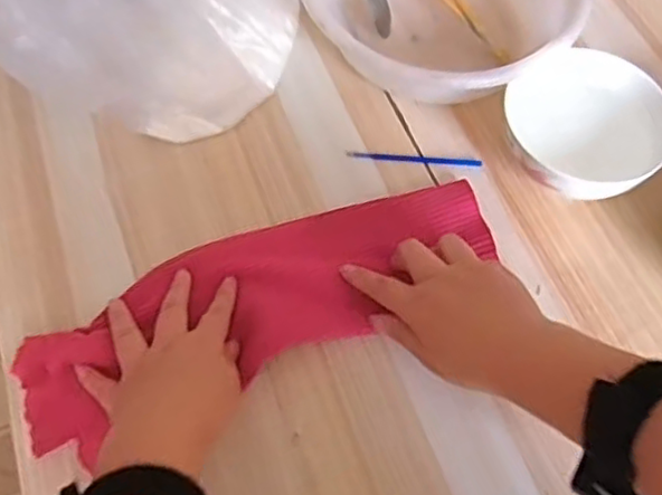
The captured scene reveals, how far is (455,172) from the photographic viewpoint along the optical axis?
1.905 ft

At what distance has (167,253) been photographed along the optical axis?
550 millimetres

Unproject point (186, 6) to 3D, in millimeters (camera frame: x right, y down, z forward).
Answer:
(-115, -191, 553)

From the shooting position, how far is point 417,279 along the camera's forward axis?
1.597 ft

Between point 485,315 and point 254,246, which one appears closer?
point 485,315

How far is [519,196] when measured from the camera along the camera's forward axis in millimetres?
576

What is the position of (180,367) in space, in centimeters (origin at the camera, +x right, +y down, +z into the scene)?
(-8.9, 7.0, 43.6)

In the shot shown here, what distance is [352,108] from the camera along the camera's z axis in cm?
61.2

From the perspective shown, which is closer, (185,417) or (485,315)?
(185,417)

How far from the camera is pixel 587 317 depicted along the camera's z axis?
52.9cm

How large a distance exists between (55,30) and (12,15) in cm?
2.7

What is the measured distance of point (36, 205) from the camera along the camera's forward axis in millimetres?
565

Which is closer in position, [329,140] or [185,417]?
[185,417]

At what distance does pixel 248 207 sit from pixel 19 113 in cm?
21.7

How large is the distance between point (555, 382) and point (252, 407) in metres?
0.20

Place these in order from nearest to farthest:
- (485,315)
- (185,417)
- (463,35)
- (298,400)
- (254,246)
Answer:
(185,417) → (485,315) → (298,400) → (254,246) → (463,35)

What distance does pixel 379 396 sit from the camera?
501mm

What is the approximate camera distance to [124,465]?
0.35 meters

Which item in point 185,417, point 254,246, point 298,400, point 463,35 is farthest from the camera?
point 463,35

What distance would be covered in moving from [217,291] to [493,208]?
22.6 centimetres

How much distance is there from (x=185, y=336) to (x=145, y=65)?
0.642ft

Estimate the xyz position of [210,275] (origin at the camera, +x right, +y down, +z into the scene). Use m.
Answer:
(-0.088, 0.020, 0.531)

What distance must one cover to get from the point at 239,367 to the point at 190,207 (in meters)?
0.14
